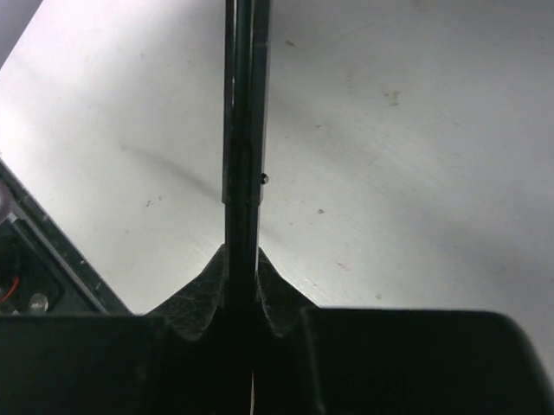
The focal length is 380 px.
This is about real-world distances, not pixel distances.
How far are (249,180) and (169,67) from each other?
42.3 centimetres

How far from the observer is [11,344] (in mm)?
30

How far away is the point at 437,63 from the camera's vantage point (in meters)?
0.357

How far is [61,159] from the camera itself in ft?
1.581

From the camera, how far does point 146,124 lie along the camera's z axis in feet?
1.462

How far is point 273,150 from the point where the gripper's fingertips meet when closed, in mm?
256

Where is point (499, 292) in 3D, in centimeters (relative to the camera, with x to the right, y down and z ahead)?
(18.1, 6.9, 31.8)

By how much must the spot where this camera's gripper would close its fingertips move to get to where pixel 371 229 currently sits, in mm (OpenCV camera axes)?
(101, 2, 205)

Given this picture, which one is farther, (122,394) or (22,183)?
(22,183)

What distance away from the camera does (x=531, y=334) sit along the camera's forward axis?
309mm

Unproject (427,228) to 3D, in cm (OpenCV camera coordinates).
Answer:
(13.1, 1.9, 34.0)

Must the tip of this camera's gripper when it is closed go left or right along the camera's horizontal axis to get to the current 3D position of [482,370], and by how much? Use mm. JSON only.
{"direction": "right", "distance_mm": 32}

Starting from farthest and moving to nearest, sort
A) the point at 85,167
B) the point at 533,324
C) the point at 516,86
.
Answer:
1. the point at 85,167
2. the point at 516,86
3. the point at 533,324

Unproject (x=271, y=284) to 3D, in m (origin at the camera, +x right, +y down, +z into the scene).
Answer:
(-0.002, 0.020, 0.099)

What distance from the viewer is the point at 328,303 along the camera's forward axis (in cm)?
35.6

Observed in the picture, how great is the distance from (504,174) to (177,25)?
0.389 meters

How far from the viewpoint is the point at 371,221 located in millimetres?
355

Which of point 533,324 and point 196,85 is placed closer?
point 533,324

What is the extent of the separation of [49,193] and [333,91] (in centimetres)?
38.7

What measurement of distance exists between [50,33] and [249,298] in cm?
60.7

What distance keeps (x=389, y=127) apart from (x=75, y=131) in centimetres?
39.4

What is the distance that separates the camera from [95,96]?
478mm

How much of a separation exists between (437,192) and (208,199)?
226mm

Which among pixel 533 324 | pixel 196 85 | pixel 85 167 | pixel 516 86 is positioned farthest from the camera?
pixel 85 167

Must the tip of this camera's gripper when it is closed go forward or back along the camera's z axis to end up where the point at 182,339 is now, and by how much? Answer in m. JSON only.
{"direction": "back", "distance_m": 0.110}

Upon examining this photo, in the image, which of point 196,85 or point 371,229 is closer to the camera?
point 371,229

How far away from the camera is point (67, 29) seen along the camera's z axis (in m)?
0.510
